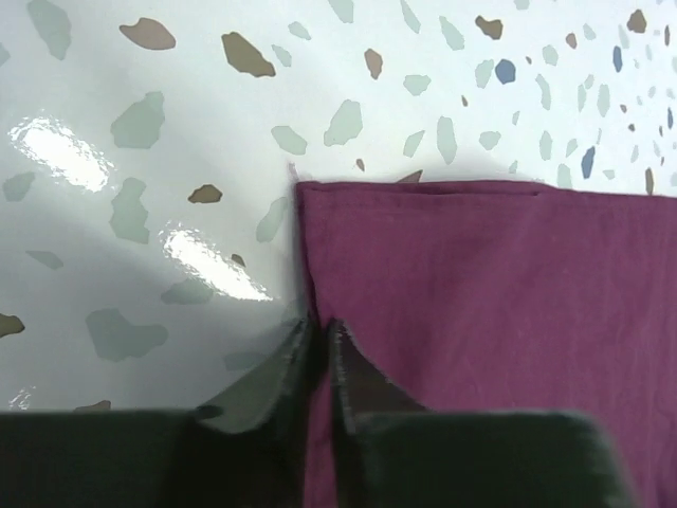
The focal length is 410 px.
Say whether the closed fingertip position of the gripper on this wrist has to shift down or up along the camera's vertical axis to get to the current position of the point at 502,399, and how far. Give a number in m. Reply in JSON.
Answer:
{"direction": "down", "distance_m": 0.049}

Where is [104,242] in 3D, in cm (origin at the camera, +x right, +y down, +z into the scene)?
(-6.9, -0.4, 11.7)

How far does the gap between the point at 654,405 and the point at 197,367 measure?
34.5 cm

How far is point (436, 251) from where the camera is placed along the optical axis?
181 millimetres

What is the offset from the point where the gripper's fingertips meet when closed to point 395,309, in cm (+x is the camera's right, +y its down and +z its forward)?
(2.9, -0.3, 2.3)

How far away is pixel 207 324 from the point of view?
13.4 cm

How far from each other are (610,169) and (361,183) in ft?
0.645

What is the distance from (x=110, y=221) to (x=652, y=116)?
13.60 inches

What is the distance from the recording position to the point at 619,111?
0.265 metres

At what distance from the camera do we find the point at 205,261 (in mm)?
132

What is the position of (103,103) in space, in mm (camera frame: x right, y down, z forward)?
(-68, -43, 114)

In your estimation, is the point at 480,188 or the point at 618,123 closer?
the point at 480,188

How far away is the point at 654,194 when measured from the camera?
0.298m

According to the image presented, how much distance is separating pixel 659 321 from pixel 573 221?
14.3 cm

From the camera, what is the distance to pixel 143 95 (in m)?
0.120

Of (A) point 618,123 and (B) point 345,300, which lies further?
(A) point 618,123

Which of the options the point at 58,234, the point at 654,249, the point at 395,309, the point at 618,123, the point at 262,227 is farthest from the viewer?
the point at 654,249

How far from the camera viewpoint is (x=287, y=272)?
0.484 feet

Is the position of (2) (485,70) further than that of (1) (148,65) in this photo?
Yes

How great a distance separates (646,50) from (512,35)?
0.482 ft

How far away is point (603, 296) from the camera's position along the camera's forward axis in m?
0.262

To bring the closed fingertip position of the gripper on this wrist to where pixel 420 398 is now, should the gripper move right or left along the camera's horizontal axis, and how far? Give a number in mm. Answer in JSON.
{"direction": "right", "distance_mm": 41}

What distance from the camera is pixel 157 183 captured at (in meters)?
0.123

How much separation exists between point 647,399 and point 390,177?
0.936 ft

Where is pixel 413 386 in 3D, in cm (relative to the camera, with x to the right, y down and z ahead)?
(2.9, 5.6, 17.8)

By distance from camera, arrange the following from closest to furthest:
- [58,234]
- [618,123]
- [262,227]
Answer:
1. [58,234]
2. [262,227]
3. [618,123]

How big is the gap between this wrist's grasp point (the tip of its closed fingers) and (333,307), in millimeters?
11
